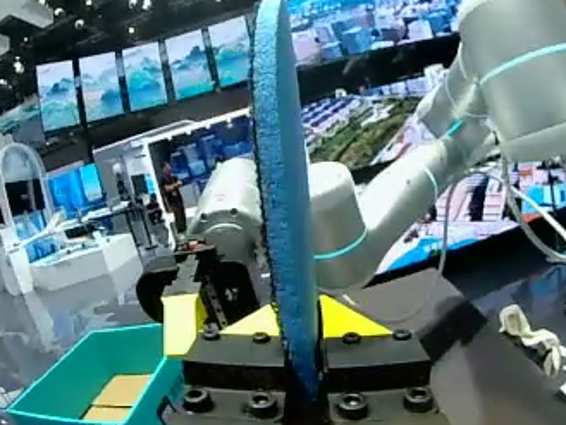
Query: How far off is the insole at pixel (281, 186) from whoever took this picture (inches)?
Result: roughly 2.9 inches
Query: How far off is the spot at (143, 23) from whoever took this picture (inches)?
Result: roughly 235.5 inches
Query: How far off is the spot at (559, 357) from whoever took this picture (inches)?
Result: roughly 25.9 inches
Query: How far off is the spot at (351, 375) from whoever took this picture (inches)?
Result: roughly 3.1 inches
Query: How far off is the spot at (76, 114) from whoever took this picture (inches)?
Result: roughly 236.7 inches
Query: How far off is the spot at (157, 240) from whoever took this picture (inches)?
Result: roughly 246.1 inches
